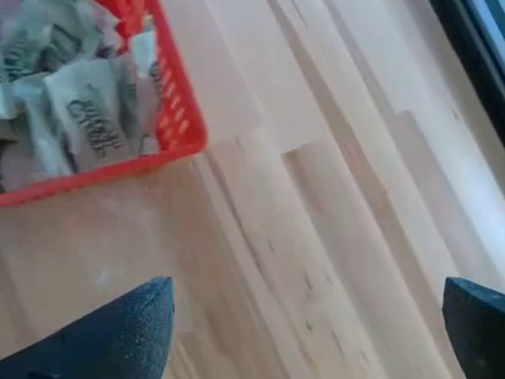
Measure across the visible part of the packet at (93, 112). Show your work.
Physical span ≈ 2.8 cm
Endpoints: (61, 122), (117, 106)
Apparent span = √((117 - 61)² + (122 - 106)²) = 58 px
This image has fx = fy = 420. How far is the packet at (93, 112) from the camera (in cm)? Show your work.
Distance = focal length · physical span / apparent span = 420 · 2.8 / 58 = 20.3 cm
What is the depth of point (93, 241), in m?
0.232
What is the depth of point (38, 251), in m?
0.222
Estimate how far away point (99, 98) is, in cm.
21.2
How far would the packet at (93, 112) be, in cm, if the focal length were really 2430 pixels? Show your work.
Distance = focal length · physical span / apparent span = 2430 · 2.8 / 58 = 117.3 cm
